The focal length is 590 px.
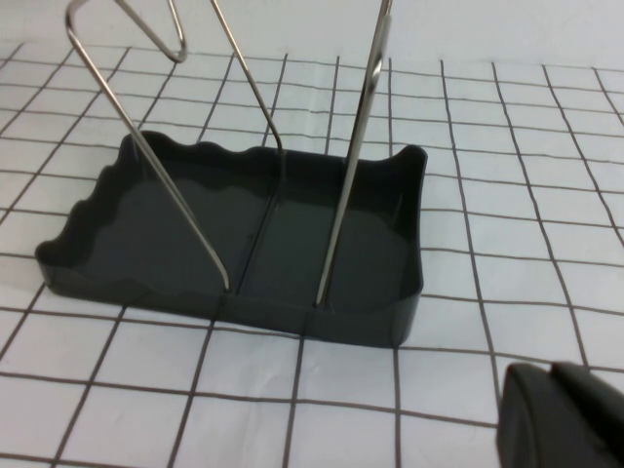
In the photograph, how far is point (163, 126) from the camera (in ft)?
1.59

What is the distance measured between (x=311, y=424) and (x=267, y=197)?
179 millimetres

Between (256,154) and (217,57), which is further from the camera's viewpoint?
(217,57)

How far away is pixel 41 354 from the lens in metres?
0.31

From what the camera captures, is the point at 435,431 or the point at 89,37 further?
the point at 89,37

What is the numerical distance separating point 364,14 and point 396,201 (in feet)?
0.72

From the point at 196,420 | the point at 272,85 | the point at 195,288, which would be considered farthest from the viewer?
the point at 272,85

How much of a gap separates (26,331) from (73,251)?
64 mm

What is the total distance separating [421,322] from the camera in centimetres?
34.4

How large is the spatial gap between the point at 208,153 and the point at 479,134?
0.23 m

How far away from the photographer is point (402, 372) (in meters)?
0.32

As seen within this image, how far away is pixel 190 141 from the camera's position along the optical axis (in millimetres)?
472

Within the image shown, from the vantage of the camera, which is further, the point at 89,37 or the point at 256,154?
the point at 89,37

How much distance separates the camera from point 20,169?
43.1cm

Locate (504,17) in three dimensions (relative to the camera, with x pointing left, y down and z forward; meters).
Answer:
(-0.178, -0.210, 0.545)

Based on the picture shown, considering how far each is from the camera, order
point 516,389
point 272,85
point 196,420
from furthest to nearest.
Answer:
point 272,85 → point 196,420 → point 516,389

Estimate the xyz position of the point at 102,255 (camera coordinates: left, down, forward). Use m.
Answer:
(0.129, 0.006, 0.370)

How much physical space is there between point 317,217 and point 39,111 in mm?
255

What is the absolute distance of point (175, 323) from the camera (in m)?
0.33

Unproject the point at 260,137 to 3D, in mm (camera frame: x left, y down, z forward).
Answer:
(40, -89, 481)

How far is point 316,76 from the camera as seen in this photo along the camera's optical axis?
55.3 centimetres

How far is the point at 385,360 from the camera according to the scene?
0.32m

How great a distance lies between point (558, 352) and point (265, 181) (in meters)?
0.22
